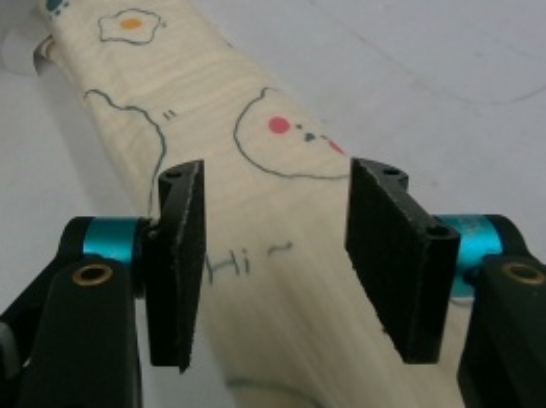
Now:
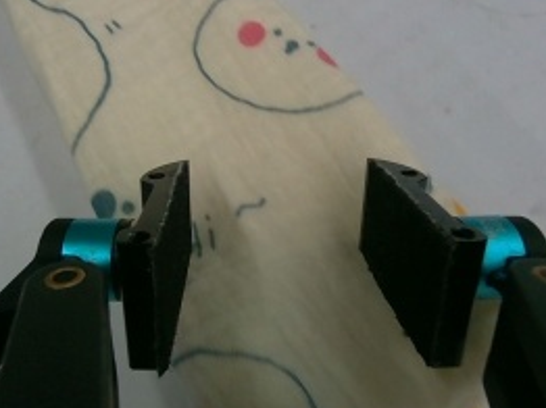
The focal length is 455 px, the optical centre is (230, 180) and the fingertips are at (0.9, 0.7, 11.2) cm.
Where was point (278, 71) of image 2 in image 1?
[299, 153]
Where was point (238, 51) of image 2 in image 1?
[269, 136]
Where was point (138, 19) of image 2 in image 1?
[191, 110]
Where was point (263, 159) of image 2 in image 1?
[287, 214]
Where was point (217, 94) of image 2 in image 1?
[252, 167]
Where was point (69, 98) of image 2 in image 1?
[138, 172]
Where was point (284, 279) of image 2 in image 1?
[304, 310]
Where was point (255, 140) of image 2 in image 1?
[281, 200]
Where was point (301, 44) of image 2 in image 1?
[316, 136]
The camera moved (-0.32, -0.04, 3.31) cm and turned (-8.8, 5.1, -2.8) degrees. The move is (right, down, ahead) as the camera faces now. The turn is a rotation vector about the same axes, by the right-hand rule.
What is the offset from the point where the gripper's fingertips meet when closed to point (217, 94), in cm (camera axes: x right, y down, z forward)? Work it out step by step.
Same point in image 1: (252, 167)
Lens distortion: small
Corrected for the turn = (252, 167) rotated by (8.8, -5.1, 2.8) degrees = (214, 96)
Parallax in x = 214 - 217 = -3 px, too small to triangulate
Depth ≈ 11.4 cm
Right of the camera = (x - centre x) · depth / focal length = (217 - 230) · 11.4 / 455 = -0.3 cm
Down from the camera = (y - centre y) · depth / focal length = (94 - 180) · 11.4 / 455 = -2.2 cm
From the fingertips = (right, down, depth) - fingertips = (-0.3, -2.2, 11.4) - (0.9, 0.7, 11.2) = (-1.2, -2.9, 0.2) cm
Would the fingertips close on that exact spot? no
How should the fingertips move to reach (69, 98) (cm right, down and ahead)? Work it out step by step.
Same point in image 1: (138, 172)
Lens distortion: small
Corrected for the turn = (138, 172) rotated by (8.8, -5.1, 2.8) degrees = (95, 95)
Parallax in x = 95 - 69 = 26 px
Pixels from centre = 95 - 230 = -135 px
Depth = (focal length · move right - pixels from centre · move ahead) / parallax = (455 · (-0.32) - (-135) · 3.31) / 26 = (-145.6 - (-446.85)) / 26 = 301.25 / 26 = 11.6 cm
Right of the camera = (x - centre x) · depth / focal length = (69 - 230) · 11.6 / 455 = -4.1 cm
Down from the camera = (y - centre y) · depth / focal length = (98 - 180) · 11.6 / 455 = -2.1 cm
From the fingertips = (right, down, depth) - fingertips = (-4.1, -2.1, 11.6) - (0.9, 0.7, 11.2) = (-5.0, -2.8, 0.4) cm
Would the fingertips close on that exact spot? no
